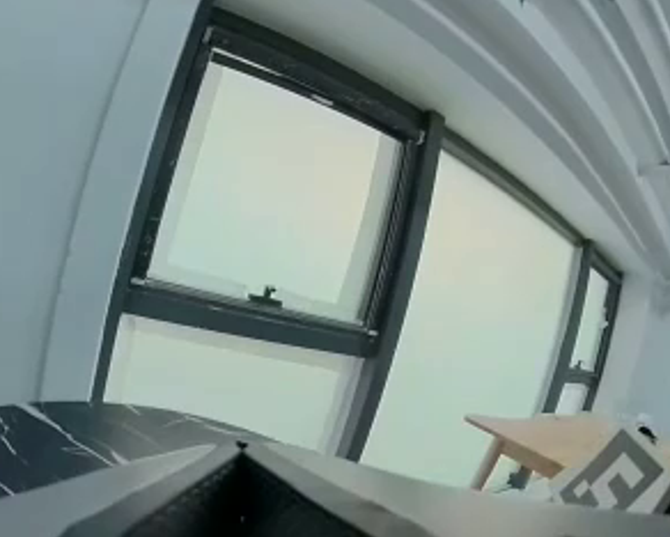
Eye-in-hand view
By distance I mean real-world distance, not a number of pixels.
Measure the straight-line distance from point (540, 434) to point (393, 345). ~64.3 cm
What's nearer the camera in this picture, point (540, 388) or point (290, 166)? Point (290, 166), I think.
Please estimate how far point (508, 83) lies from point (349, 120). That's roughly 59.2 cm.
In this image, is point (306, 37) over 220 cm away from the camera? No
From where this photo was taken, how far away is point (508, 83)? Around 116.5 cm.
What's the depth to point (540, 434)? The camera is 116.7 cm from point (540, 434).
